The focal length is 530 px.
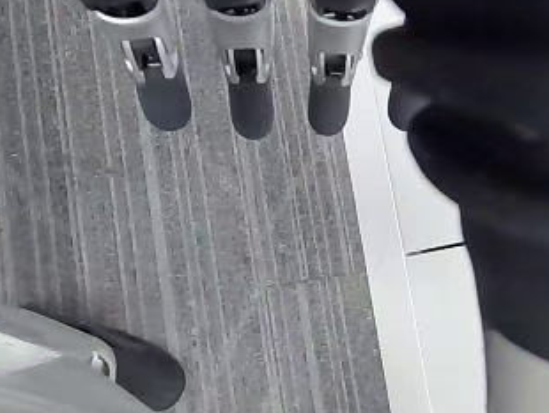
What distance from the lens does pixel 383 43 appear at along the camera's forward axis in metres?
0.065

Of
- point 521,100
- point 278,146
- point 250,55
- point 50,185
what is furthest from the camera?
point 278,146

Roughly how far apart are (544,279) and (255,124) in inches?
6.56

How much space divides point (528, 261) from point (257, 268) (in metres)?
0.616

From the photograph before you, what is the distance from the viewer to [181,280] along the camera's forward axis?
2.081 feet

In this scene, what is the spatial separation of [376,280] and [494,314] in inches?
26.70

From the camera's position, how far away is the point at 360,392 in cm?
71.9

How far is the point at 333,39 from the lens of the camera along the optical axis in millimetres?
162

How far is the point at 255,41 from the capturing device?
0.518 ft

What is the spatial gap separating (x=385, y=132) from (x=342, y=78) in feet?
1.812

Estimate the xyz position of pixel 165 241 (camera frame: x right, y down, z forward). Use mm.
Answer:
(-117, 37, 627)

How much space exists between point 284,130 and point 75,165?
24.4cm

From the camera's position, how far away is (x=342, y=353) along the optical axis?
0.713 metres

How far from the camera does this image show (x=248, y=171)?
671mm

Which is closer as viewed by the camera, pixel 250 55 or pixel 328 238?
pixel 250 55

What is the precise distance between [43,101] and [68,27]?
0.086 m

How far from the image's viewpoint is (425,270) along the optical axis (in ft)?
2.214

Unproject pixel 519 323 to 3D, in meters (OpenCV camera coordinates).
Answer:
(0.032, 0.015, 0.067)

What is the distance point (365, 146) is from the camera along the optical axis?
730mm

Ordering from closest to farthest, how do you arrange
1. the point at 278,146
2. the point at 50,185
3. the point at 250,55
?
1. the point at 250,55
2. the point at 50,185
3. the point at 278,146

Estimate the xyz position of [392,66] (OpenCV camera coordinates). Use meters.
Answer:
(0.014, -0.017, 0.063)

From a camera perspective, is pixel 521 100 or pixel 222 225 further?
pixel 222 225

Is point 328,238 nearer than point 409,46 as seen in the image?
No
